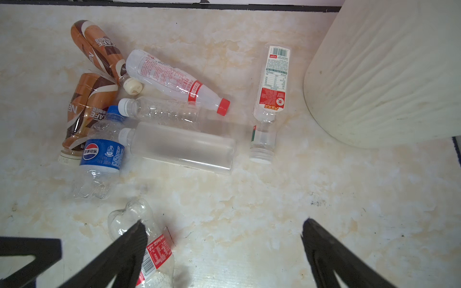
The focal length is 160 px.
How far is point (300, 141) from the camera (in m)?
0.31
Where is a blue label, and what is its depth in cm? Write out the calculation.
Pixel: (103, 152)
Edges: (101, 165), (104, 139)
Apparent span = √((104 − 101)² + (165 − 139)²) = 26 px
Actual span ≈ 4.0 cm
Distance from the camera = focal length × actual span ÷ apparent span = 160 × 4.0 ÷ 26 = 24.6 cm
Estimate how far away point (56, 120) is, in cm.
33.9
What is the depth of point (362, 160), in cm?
29.9
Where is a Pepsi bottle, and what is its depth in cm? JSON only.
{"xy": [95, 170], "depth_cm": 25.8}
